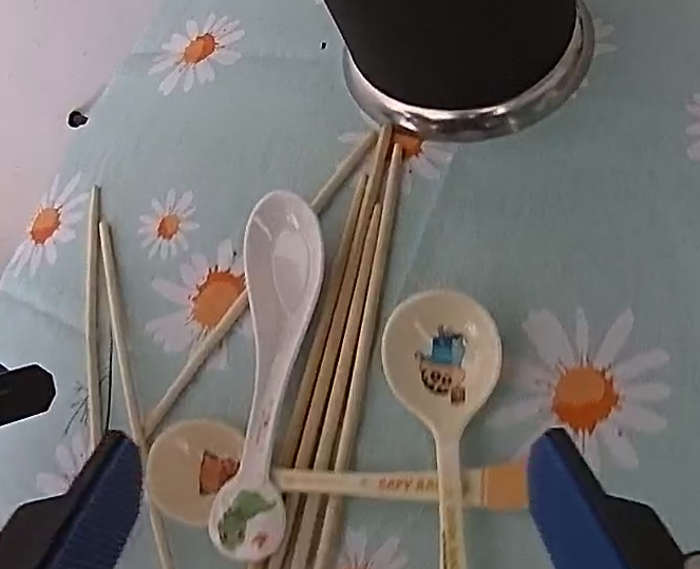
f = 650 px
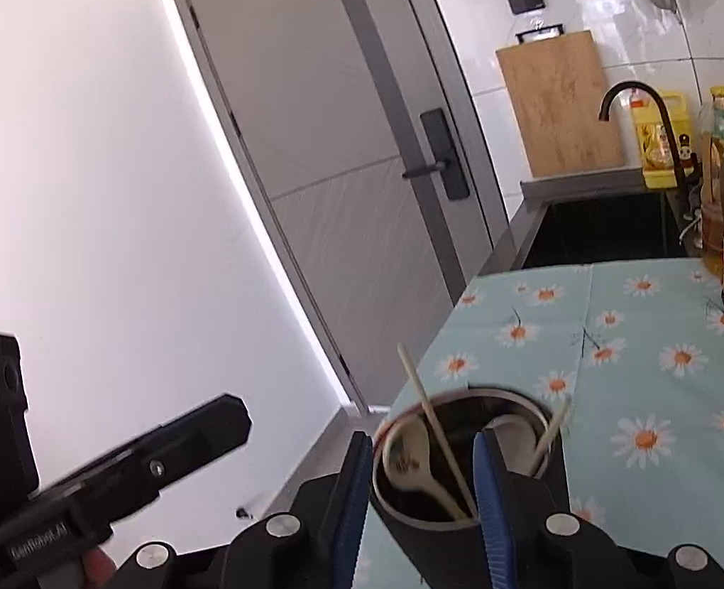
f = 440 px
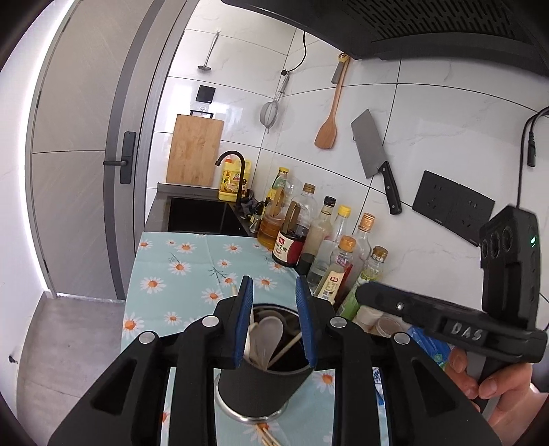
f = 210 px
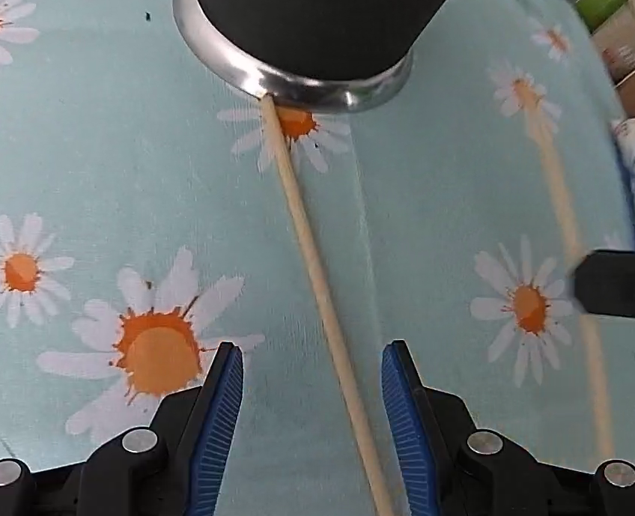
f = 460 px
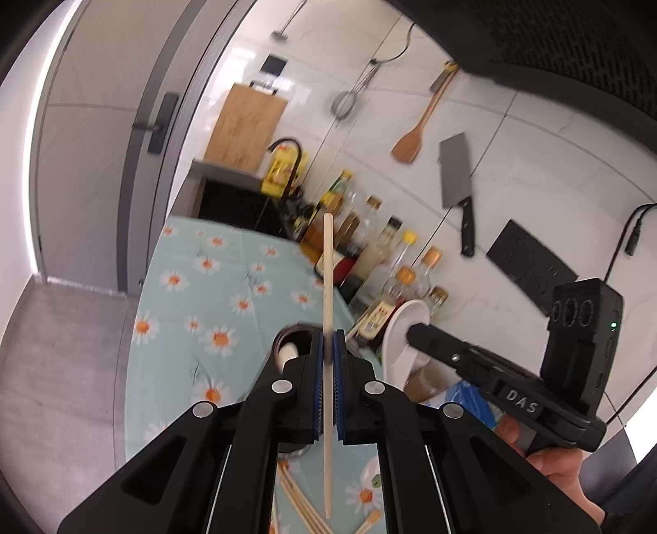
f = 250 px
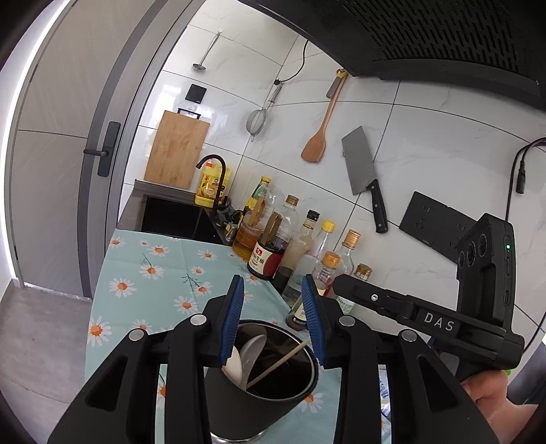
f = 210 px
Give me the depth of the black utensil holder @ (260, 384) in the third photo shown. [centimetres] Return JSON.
{"result_cm": 16.6}
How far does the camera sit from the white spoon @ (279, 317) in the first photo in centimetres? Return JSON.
{"result_cm": 25.6}
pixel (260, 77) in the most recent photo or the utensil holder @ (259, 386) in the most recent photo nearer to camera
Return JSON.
{"result": "utensil holder @ (259, 386) in the most recent photo"}
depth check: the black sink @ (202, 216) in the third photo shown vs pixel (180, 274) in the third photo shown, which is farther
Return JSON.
{"result": "black sink @ (202, 216) in the third photo shown"}
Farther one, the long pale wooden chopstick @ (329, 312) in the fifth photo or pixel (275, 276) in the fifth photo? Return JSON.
{"result": "pixel (275, 276) in the fifth photo"}
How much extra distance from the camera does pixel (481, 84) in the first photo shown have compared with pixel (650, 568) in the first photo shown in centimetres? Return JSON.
{"result_cm": 17.2}
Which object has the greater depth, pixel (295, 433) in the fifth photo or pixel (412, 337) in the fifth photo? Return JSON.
{"result": "pixel (412, 337) in the fifth photo"}
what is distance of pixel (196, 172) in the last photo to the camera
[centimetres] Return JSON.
{"result_cm": 103.4}
